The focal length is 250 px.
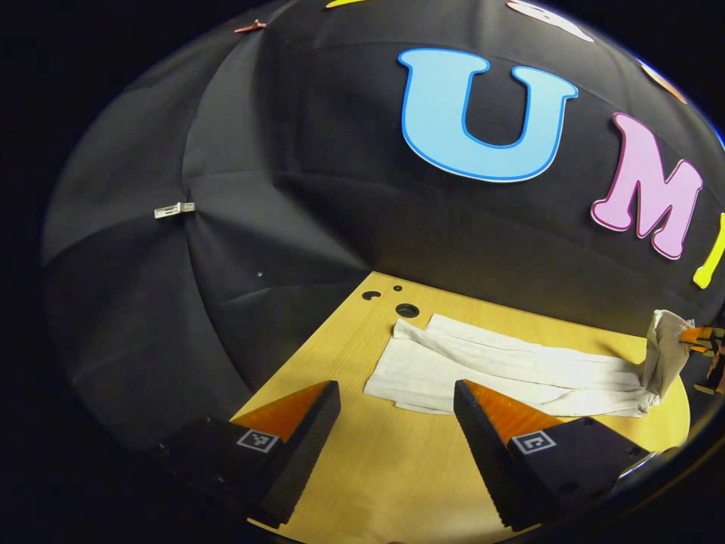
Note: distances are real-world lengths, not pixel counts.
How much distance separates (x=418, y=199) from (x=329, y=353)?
37.9 cm

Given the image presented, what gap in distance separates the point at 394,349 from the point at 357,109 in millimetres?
535

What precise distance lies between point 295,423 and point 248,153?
0.618m

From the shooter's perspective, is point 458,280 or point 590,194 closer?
point 590,194

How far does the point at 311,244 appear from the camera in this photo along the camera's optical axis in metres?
0.624

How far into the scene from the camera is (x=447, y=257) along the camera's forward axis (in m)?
0.536

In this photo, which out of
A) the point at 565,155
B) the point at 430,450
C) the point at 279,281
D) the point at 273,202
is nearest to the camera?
the point at 430,450

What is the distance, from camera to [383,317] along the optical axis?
0.513 metres

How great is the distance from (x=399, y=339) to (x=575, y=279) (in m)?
0.447

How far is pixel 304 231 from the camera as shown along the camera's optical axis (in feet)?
1.986

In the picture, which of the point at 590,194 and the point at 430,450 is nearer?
the point at 430,450

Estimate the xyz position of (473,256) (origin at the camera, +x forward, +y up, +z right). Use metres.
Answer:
(0.503, 0.041, 0.250)

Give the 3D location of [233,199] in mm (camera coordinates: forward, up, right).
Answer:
(516, 200, -325)

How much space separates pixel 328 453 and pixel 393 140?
1.922ft

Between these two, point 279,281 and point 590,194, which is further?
point 279,281

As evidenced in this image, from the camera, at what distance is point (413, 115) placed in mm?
351

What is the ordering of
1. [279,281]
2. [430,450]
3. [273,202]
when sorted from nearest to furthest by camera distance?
[430,450] → [273,202] → [279,281]

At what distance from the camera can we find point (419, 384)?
34.7 cm

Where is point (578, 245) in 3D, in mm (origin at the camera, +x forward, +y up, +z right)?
(354, 70, 449)

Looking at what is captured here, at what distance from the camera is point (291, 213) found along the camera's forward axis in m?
0.579

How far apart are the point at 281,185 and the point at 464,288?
1.810ft

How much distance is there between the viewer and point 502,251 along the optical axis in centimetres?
45.9

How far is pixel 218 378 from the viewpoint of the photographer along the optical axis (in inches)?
23.65
